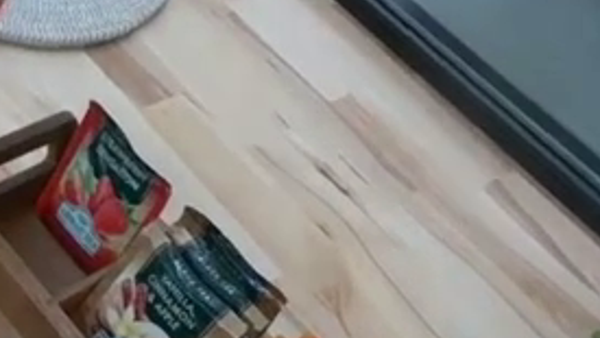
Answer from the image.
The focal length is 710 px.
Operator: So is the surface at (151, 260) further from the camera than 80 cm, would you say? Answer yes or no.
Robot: No.
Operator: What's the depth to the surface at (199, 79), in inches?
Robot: 19.9 in.
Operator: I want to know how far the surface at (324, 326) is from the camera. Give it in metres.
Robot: 0.399 m.
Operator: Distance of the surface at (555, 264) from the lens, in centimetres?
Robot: 49.1 cm.
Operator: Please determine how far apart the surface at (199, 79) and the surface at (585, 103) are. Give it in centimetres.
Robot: 199.4 cm.
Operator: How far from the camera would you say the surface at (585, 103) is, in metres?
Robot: 2.264 m.
